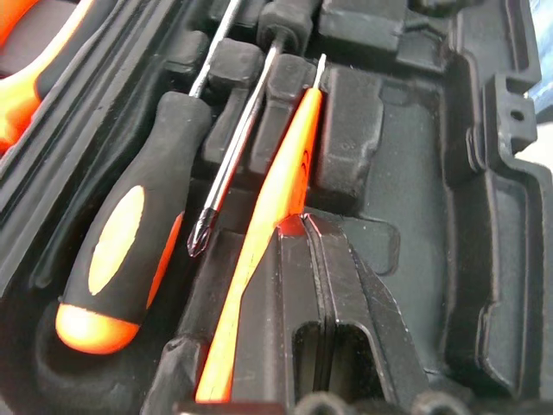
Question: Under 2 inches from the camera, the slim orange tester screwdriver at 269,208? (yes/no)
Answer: no

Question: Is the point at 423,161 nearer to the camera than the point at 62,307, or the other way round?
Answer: the point at 62,307

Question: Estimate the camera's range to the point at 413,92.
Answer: 5.8 inches

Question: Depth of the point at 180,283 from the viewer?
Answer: 4.0 inches

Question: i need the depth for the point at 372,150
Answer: 4.4 inches

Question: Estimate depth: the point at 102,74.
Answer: 4.5 inches

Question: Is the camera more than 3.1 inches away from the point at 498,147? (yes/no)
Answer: yes

